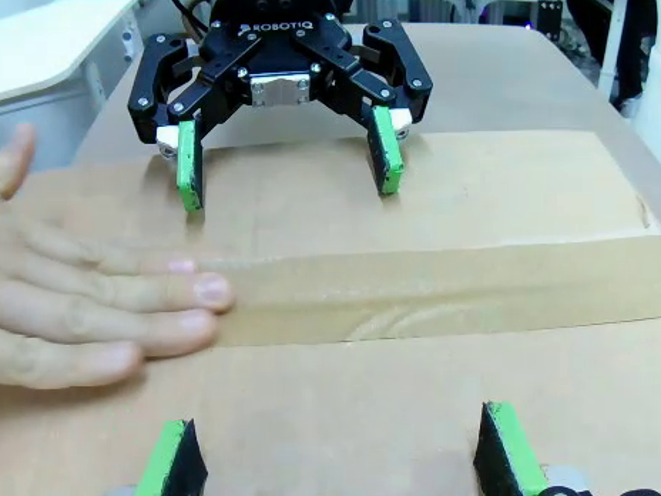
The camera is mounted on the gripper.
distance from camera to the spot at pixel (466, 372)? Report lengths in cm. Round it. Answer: 16 cm
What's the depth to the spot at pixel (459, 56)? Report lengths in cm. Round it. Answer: 61 cm
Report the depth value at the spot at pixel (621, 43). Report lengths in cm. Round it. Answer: 154 cm
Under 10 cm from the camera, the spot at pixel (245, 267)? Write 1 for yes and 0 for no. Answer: 0
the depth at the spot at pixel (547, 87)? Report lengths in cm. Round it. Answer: 55 cm
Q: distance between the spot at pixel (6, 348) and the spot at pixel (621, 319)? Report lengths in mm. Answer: 217 mm
